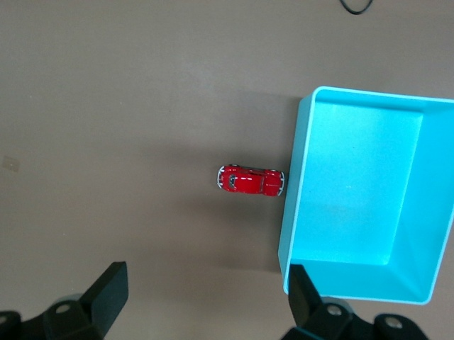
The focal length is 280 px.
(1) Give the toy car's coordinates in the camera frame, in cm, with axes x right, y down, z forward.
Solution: [1.2, 1.3, 46.1]
